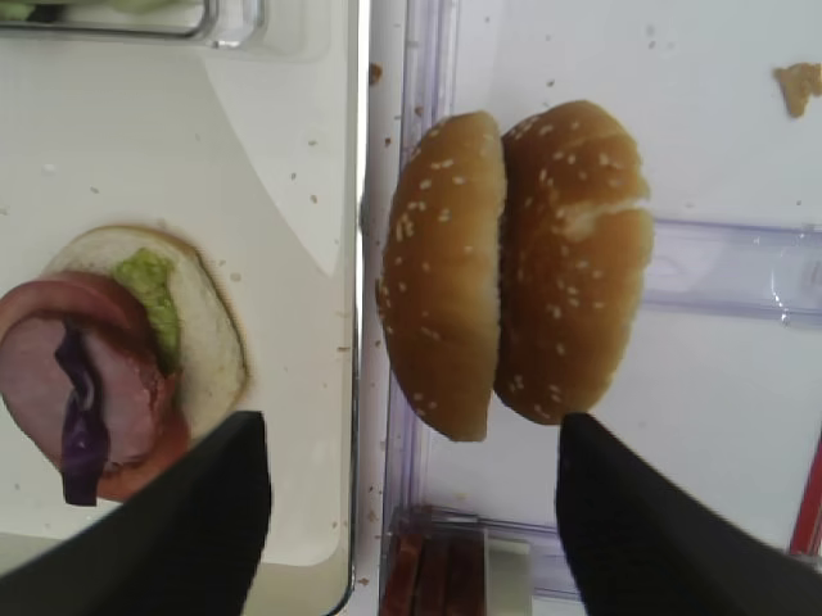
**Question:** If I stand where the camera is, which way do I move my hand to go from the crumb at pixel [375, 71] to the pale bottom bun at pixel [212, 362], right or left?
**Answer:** left

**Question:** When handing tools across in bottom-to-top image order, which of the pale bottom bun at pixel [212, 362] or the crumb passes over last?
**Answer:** the crumb

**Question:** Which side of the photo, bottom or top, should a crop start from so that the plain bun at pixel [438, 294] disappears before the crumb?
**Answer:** bottom

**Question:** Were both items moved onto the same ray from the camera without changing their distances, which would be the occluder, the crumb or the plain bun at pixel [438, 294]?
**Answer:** the plain bun

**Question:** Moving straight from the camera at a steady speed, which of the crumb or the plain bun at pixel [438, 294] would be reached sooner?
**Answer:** the plain bun

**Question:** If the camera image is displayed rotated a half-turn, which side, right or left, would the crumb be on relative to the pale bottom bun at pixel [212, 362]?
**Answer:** left

